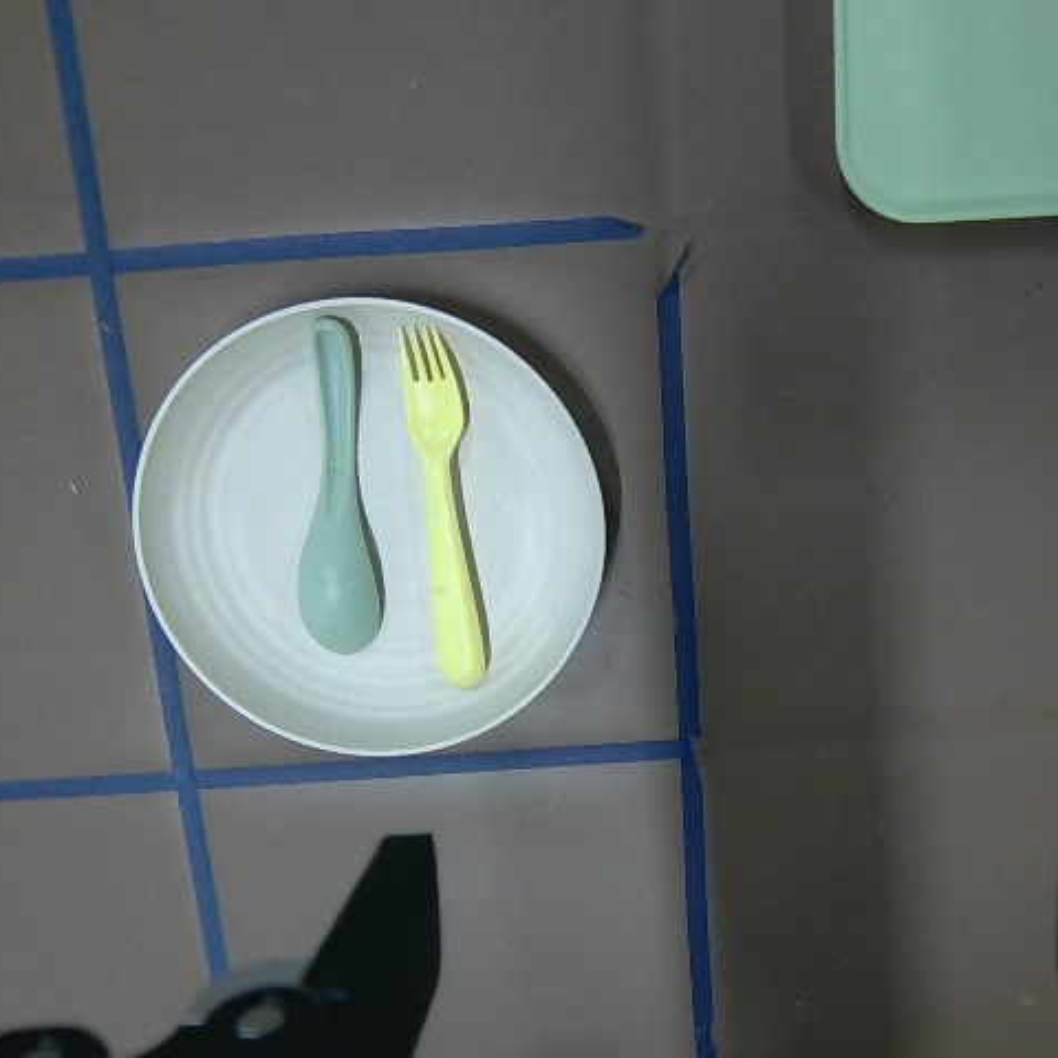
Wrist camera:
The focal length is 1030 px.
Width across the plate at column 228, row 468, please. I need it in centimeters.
roughly 20.1cm
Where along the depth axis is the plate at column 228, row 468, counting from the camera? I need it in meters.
roughly 0.453m
